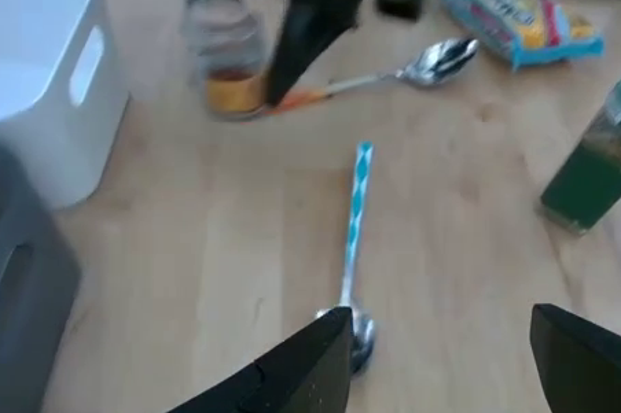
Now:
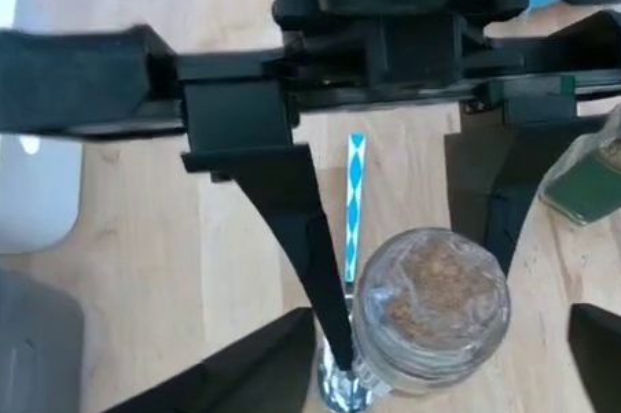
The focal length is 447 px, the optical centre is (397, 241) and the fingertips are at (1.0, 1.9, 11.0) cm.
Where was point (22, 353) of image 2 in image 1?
[17, 258]
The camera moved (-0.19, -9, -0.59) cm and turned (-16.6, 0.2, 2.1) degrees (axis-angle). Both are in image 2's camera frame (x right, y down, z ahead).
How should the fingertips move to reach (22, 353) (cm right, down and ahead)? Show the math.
Same point in image 1: (17, 258)
Lens distortion: small
Without the rotation = (17, 258) rotated by (16.6, -0.2, -2.1) degrees = (2, 141)
Parallax in y = 141 - 353 = -212 px
Pixels from centre = 141 - 241 = -100 px
Depth = (focal length * move down - pixels from centre * move ahead) / parallax = (447 * (-9) - (-100) * (-0.59)) / (-212) = (-4023 - 59) / (-212) = -4082 / (-212) = 19.3 cm
Right of the camera ~ -16.5 cm
Down from the camera ~ 4.9 cm
From the fingertips = (right, down, depth) - fingertips = (-16.5, 4.9, 19.3) - (1.0, 1.9, 11.0) = (-17.5, 3.0, 8.3) cm
Between the fingers? no
